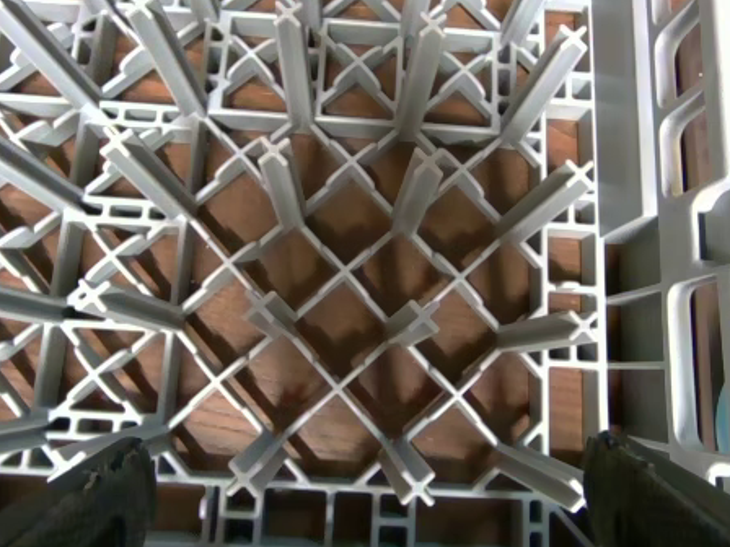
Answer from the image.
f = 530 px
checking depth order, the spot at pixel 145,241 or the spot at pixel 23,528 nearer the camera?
the spot at pixel 23,528
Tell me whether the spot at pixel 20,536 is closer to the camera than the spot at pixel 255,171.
yes
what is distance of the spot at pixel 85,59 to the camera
around 27.3 centimeters
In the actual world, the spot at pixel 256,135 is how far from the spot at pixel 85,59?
around 9.8 centimeters
